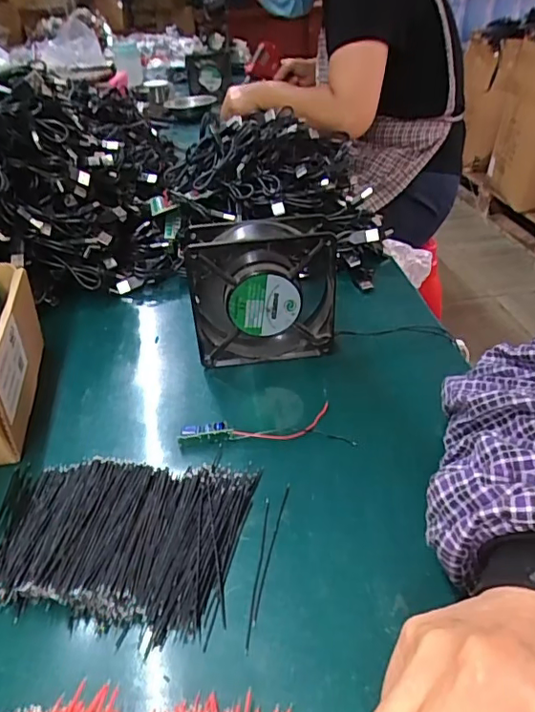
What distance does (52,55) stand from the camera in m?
1.274

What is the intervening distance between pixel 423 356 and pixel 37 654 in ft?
1.175

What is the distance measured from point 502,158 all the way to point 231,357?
1.977 meters

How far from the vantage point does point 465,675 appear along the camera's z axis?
191 millimetres

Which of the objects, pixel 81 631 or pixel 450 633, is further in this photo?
pixel 81 631

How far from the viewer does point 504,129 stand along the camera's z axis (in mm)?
2057

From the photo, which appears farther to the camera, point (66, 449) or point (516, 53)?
point (516, 53)

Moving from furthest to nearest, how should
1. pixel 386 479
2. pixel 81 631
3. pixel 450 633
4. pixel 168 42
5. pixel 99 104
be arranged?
pixel 168 42, pixel 99 104, pixel 386 479, pixel 81 631, pixel 450 633

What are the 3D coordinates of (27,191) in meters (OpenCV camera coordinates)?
(-0.238, -0.163, 0.529)

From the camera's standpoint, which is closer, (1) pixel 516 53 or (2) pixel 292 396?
(2) pixel 292 396

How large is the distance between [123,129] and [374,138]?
18.80 inches

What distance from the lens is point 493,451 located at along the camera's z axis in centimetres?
29.8

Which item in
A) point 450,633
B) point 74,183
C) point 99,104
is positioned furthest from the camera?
point 99,104

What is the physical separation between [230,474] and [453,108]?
3.058ft

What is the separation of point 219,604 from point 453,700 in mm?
151

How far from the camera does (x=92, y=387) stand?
468 mm

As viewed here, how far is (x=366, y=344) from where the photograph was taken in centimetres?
48.1

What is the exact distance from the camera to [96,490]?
35.2 cm

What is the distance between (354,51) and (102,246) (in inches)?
24.26

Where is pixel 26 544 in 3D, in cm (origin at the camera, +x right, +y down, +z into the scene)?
(-15.0, 11.7, 33.2)

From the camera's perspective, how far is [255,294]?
17.24 inches

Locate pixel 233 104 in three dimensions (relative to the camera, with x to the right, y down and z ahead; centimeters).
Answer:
(-6.9, -51.5, 109.3)

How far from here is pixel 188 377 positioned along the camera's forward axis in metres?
0.467
